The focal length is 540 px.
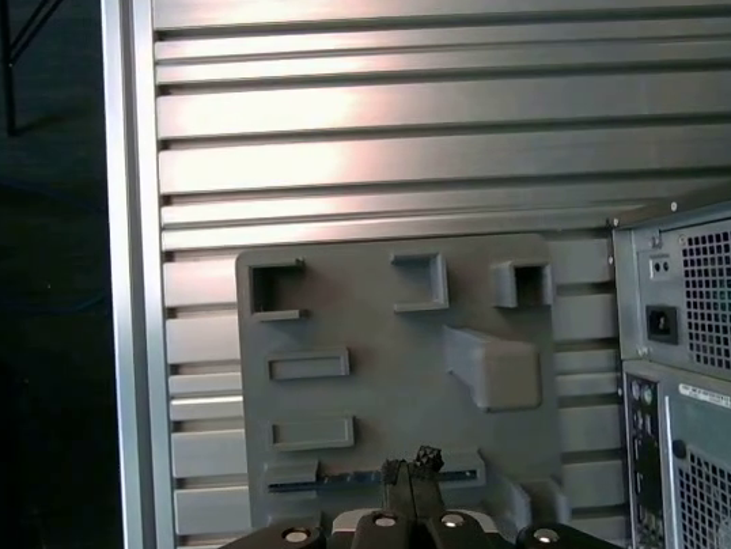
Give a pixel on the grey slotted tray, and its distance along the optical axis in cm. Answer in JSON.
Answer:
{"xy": [390, 348], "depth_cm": 37.3}

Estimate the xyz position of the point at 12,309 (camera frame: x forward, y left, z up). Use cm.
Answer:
(119.5, 78.2, -7.7)

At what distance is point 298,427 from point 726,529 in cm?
25.0

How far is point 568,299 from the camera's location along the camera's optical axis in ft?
1.253

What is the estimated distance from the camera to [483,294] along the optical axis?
37.5 centimetres

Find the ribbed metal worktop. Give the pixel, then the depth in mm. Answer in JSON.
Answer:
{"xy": [419, 103], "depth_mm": 385}

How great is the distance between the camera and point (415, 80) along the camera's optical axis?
1.268 feet

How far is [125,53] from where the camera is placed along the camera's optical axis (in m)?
0.386

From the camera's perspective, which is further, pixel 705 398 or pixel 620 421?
pixel 620 421

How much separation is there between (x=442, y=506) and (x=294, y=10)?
0.361 meters

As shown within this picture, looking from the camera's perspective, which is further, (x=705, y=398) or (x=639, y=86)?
(x=639, y=86)

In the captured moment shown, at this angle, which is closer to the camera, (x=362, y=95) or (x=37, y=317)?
(x=362, y=95)

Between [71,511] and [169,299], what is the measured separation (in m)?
1.053

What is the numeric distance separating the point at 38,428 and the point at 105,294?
0.326m

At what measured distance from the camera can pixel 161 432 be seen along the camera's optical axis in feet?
1.240

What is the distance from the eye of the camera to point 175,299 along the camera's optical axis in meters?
0.381

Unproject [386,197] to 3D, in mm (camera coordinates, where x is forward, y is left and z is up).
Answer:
(384, -15, 55)

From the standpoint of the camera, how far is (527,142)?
0.385 m

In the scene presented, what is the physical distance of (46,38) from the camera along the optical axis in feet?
4.019
